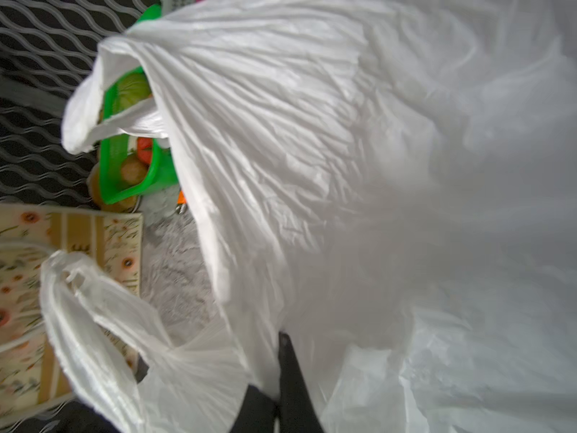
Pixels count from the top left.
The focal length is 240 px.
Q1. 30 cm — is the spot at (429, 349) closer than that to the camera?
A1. Yes.

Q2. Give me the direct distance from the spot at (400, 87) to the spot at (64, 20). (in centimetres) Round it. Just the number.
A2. 76

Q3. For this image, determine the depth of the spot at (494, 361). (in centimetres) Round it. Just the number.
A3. 14

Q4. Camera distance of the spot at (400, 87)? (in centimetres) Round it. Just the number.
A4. 11

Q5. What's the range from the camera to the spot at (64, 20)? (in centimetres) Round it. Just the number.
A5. 50

